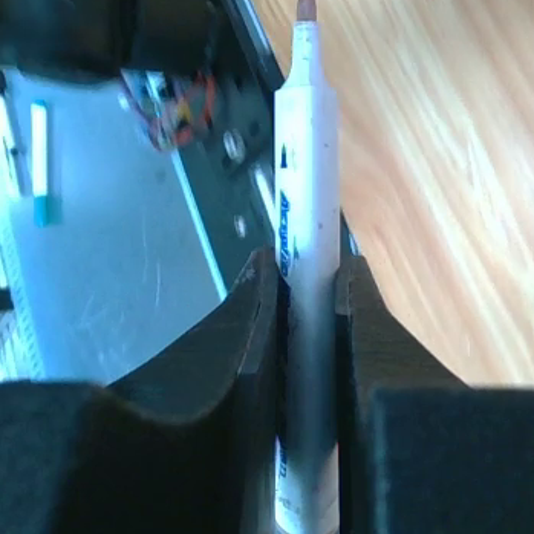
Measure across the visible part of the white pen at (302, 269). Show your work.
Physical size ≈ 1.0 cm
Edges: (281, 269), (337, 269)
Apparent size = 337 - 281 = 56 px
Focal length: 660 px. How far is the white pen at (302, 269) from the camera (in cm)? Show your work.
Distance = focal length × physical size / apparent size = 660 × 1.0 / 56 = 11.8 cm
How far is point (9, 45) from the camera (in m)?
0.329
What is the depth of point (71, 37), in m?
0.337
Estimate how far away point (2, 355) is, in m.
0.765
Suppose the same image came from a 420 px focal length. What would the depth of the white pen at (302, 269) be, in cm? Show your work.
Distance = focal length × physical size / apparent size = 420 × 1.0 / 56 = 7.5 cm
